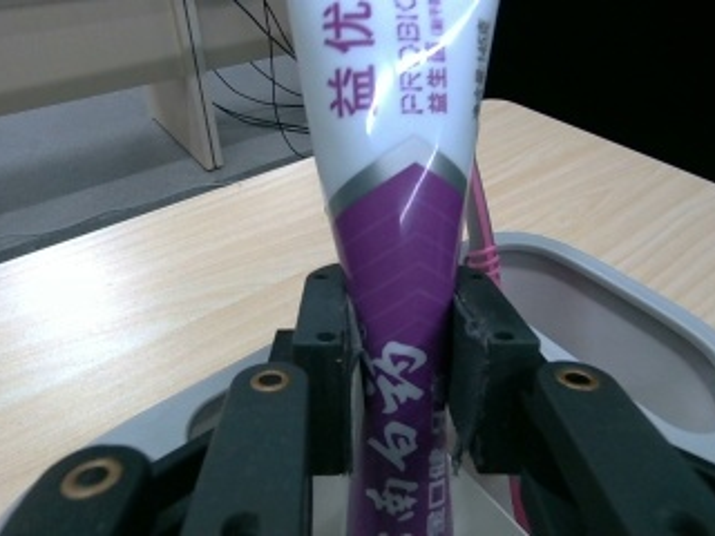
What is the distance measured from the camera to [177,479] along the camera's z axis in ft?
0.212

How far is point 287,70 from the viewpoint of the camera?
195.4 cm

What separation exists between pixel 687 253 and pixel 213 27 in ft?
4.684

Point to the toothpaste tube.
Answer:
(396, 213)

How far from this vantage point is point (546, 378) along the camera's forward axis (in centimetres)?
6.9

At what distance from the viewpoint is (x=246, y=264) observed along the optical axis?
30.5 centimetres

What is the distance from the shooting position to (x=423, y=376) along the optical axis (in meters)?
0.086

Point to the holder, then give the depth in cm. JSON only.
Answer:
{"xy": [651, 336], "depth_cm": 12.0}

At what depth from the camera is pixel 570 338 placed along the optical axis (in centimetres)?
13.8

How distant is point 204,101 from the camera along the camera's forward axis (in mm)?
1521

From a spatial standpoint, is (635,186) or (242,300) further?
(635,186)

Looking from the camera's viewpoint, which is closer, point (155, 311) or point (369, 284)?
point (369, 284)

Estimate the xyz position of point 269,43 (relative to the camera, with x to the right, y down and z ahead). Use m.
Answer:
(-0.278, -0.708, 1.515)

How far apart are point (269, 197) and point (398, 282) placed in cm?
29.5

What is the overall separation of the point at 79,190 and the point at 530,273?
5.685ft

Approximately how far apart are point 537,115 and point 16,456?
0.489m

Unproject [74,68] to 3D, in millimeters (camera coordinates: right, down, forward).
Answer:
(-741, -525, 1250)

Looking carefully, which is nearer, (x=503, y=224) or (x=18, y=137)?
(x=503, y=224)

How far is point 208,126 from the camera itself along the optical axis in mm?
1580
